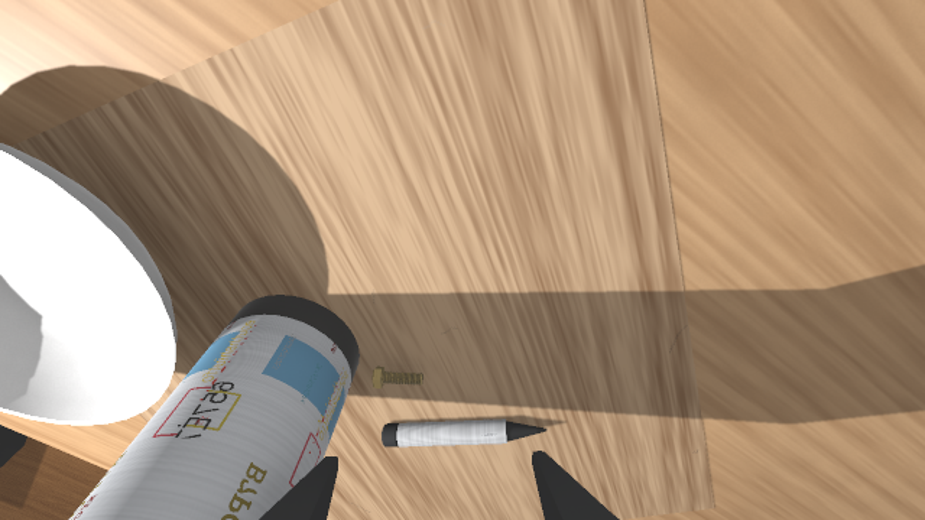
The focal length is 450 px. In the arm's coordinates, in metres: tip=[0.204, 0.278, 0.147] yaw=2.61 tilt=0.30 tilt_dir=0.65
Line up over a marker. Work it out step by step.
Marker: at (455, 432)
Where the gripper would land: (452, 337)
Error right in the picture ≈ 0.004 m
Error up in the picture ≈ -0.056 m
Picture right, in the arm's axes = (cos(yaw), sin(yaw)) = (cos(2.61), sin(2.61)) = (-0.862, 0.507)
Picture up, in the arm's axes = (-sin(yaw), cos(yaw)) = (-0.507, -0.862)
Move = error right × picture right + error up × picture up = 0.004 × (-0.862, 0.507) + (-0.056) × (-0.507, -0.862) = (0.025, 0.050) m
Target = tip + move = (0.204, 0.278) + (0.025, 0.050) = (0.229, 0.328) m
Distance to move = √(0.025² + 0.050²) = 0.056 m
Already lined up (within 0.02 m)? 0.056 ≥ 0.02, so no
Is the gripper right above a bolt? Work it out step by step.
Bolt: at (396, 377)
Where the gripper would land: (452, 337)
Error right in the picture ≈ -0.026 m
Error up in the picture ≈ -0.022 m
Picture right, in the arm's axes = (cos(yaw), sin(yaw)) = (cos(2.61), sin(2.61)) = (-0.862, 0.507)
Picture up, in the arm's axes = (-sin(yaw), cos(yaw)) = (-0.507, -0.862)
Move = error right × picture right + error up × picture up = -0.026 × (-0.862, 0.507) + (-0.022) × (-0.507, -0.862) = (0.034, 0.006) m
Target = tip + move = (0.204, 0.278) + (0.034, 0.006) = (0.238, 0.284) m
Distance to move = √(0.034² + 0.006²) = 0.035 m
Lined up (within 0.02 m)? 0.035 ≥ 0.02, so no
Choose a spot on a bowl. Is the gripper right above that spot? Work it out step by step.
Bowl: at (75, 304)
Where the gripper would land: (452, 337)
Error right in the picture ≈ -0.179 m
Error up in the picture ≈ 0.008 m
Picture right, in the arm's axes = (cos(yaw), sin(yaw)) = (cos(2.61), sin(2.61)) = (-0.862, 0.507)
Picture up, in the arm's axes = (-sin(yaw), cos(yaw)) = (-0.507, -0.862)
Move = error right × picture right + error up × picture up = -0.179 × (-0.862, 0.507) + 0.008 × (-0.507, -0.862) = (0.150, -0.098) m
Target = tip + move = (0.204, 0.278) + (0.150, -0.098) = (0.354, 0.180) m
Distance to move = √(0.150² + (-0.098)²) = 0.179 m
Lined up (within 0.02 m)? 0.179 ≥ 0.02, so no
